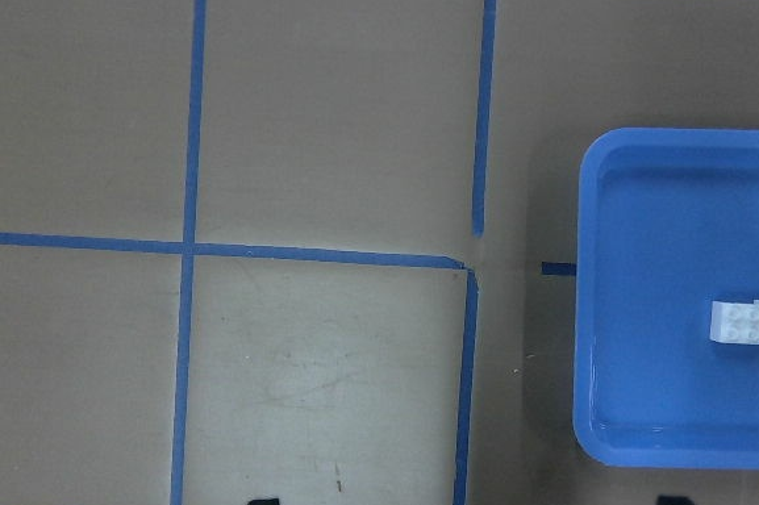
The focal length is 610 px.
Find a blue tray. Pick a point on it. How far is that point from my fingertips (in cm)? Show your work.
Where the fingertips would meet: at (471, 503), depth ≈ 16.0 cm
Blue tray: at (697, 217), depth ≈ 50.5 cm
Forward = object depth − fingertip depth = 50.5 − 16.0 = 34.5 cm
Right of the fingertips ≈ 21.4 cm
Down from the fingertips ≈ -11.4 cm
Total distance = √(forward² + right² + down²) = √(34.5² + 21.4² + (-11.4)²) = 42.2 cm
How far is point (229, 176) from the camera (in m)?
0.52
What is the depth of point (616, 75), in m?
0.51
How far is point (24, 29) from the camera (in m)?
0.51
